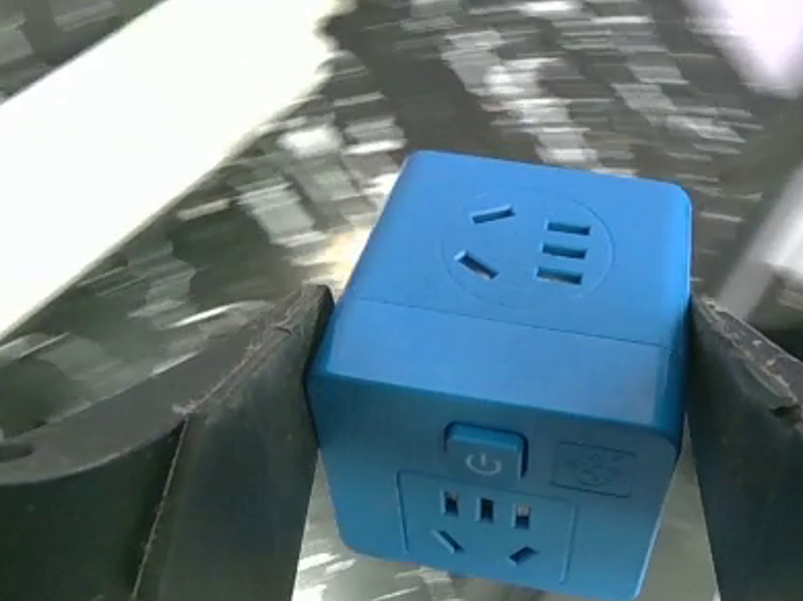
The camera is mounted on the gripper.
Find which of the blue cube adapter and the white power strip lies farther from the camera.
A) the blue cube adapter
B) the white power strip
B)
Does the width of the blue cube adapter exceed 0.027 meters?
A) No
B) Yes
B)
